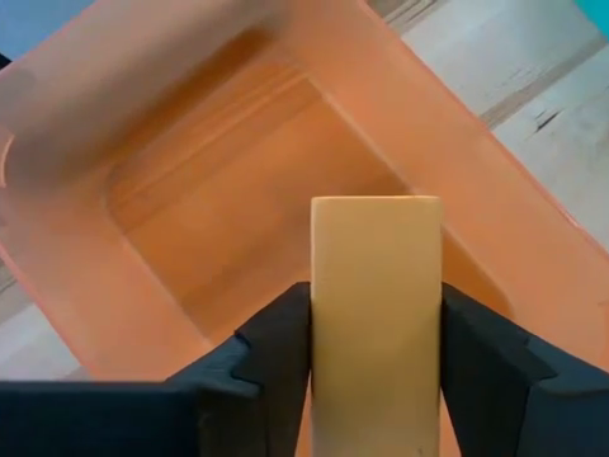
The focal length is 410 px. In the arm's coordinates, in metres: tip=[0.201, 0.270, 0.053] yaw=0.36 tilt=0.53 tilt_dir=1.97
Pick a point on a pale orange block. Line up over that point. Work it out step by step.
Pale orange block: at (377, 292)
Going straight down, the gripper lands at: (374, 304)
Error right in the image ≈ 0.000 m
Error up in the image ≈ 0.002 m
Image right, in the arm's axes = (cos(yaw), sin(yaw)) = (cos(0.36), sin(0.36)) = (0.936, 0.352)
Image up, in the arm's axes = (-sin(yaw), cos(yaw)) = (-0.352, 0.936)
Move = error right × image right + error up × image up = 0.000 × (0.936, 0.352) + 0.002 × (-0.352, 0.936) = (-0.001, 0.002) m
New position = tip + move = (0.201, 0.270) + (-0.001, 0.002) = (0.200, 0.272) m
Distance to move = √((-0.001)² + 0.002²) = 0.002 m
Already lined up (within 0.02 m)? 0.002 < 0.02, so yes
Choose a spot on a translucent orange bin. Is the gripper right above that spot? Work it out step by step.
Translucent orange bin: at (182, 165)
Going straight down, the gripper lands at: (374, 304)
Error right in the image ≈ -0.080 m
Error up in the image ≈ 0.061 m
Image right, in the arm's axes = (cos(yaw), sin(yaw)) = (cos(0.36), sin(0.36)) = (0.936, 0.352)
Image up, in the arm's axes = (-sin(yaw), cos(yaw)) = (-0.352, 0.936)
Move = error right × image right + error up × image up = -0.080 × (0.936, 0.352) + 0.061 × (-0.352, 0.936) = (-0.096, 0.029) m
New position = tip + move = (0.201, 0.270) + (-0.096, 0.029) = (0.105, 0.299) m
Distance to move = √((-0.096)² + 0.029²) = 0.100 m
Lined up (within 0.02 m)? 0.100 ≥ 0.02, so no
